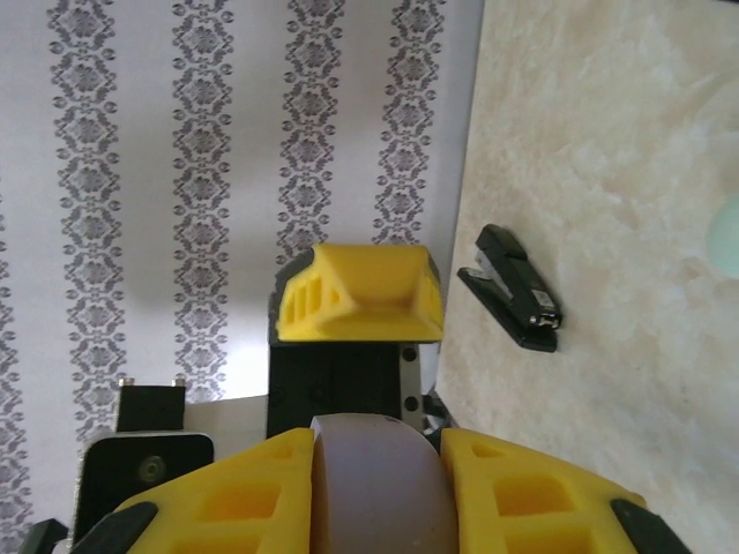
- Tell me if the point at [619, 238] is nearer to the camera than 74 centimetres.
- yes
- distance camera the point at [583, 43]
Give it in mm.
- It's about 359 millimetres away.
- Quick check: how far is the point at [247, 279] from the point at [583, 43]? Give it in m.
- It's about 0.476 metres.
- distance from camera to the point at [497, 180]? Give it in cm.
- About 50.1 centimetres.
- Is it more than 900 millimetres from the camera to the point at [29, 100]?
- no
